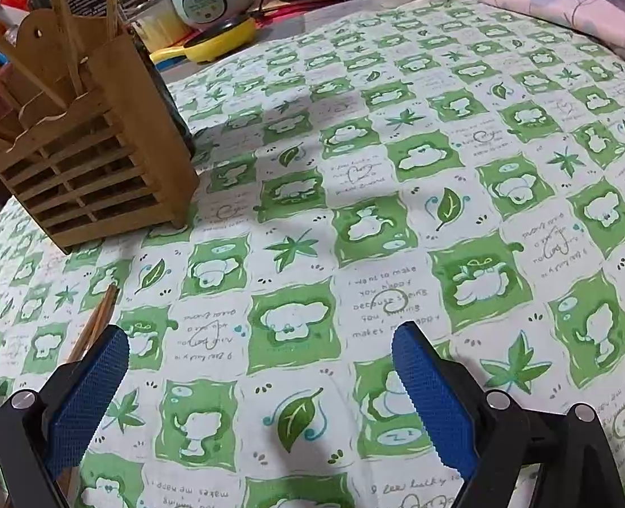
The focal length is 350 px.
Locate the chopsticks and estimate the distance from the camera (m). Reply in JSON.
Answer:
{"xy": [97, 317], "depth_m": 0.197}

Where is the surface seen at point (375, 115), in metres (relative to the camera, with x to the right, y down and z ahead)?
(0.053, -0.109, 0.260)

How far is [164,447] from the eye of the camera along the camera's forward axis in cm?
13.5

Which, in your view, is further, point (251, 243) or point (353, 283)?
point (251, 243)

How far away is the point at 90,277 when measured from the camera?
0.757 feet

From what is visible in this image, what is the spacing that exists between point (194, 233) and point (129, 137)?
8.0 centimetres

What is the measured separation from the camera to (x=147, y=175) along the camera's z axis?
0.680 ft

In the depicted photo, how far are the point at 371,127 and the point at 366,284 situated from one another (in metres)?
0.139

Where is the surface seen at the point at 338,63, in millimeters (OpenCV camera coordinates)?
(36, -217, 357)

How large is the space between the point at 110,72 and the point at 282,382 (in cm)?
20.3

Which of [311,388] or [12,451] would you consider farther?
[311,388]

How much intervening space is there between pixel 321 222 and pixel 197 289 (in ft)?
0.269

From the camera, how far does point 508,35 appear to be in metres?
0.308

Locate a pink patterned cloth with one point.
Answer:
[599,23]

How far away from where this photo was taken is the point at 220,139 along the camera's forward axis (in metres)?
0.311

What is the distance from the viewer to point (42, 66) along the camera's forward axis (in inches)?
7.22

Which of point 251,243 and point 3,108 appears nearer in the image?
point 251,243

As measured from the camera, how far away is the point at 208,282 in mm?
196

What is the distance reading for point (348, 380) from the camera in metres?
0.140
